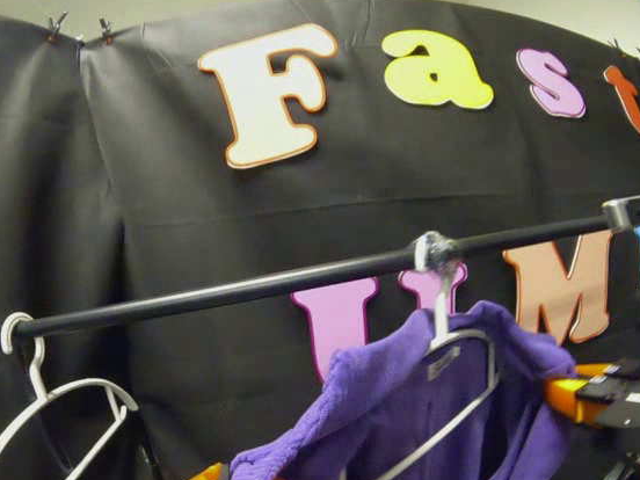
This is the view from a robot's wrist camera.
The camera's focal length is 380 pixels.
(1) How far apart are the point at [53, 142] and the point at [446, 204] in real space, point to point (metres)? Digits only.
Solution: 0.689
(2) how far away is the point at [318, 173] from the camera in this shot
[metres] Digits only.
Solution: 0.642
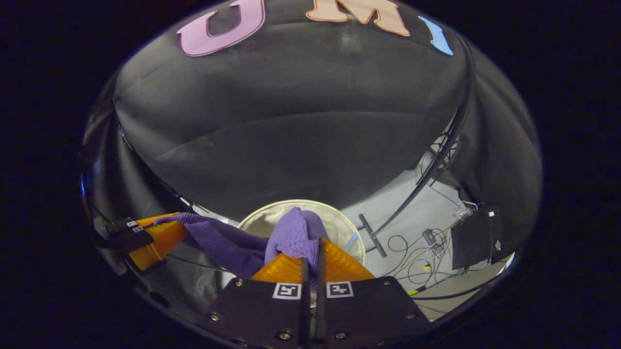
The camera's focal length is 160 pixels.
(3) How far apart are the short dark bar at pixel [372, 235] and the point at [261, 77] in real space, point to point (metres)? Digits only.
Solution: 0.940
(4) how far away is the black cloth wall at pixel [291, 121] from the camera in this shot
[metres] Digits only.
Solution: 0.413
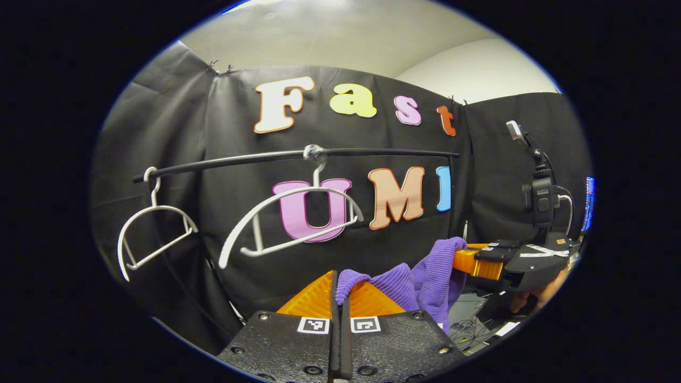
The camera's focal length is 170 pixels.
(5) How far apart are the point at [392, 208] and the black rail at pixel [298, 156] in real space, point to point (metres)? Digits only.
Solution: 0.552
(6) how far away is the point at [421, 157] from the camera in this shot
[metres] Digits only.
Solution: 0.765
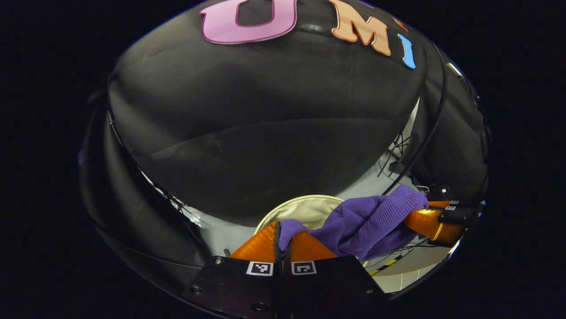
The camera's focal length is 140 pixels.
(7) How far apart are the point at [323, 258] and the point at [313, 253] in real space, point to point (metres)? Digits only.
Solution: 0.011
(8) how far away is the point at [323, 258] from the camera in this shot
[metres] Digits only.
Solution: 0.070
